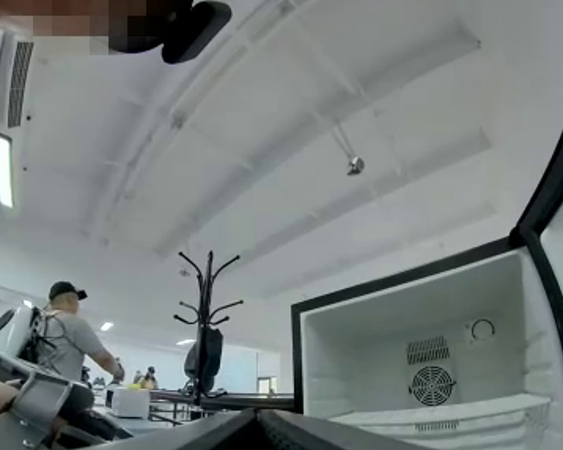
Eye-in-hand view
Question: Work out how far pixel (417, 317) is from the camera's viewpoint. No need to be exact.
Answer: 0.5 metres

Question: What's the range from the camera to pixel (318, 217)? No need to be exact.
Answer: 3.5 metres

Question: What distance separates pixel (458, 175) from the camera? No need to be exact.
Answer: 3.0 metres

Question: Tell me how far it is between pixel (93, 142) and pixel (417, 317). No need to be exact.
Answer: 3.3 metres

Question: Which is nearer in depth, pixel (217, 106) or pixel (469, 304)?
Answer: pixel (469, 304)

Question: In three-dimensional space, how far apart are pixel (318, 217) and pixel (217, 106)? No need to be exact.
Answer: 2.0 metres

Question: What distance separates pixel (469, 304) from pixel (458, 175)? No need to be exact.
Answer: 3.3 metres

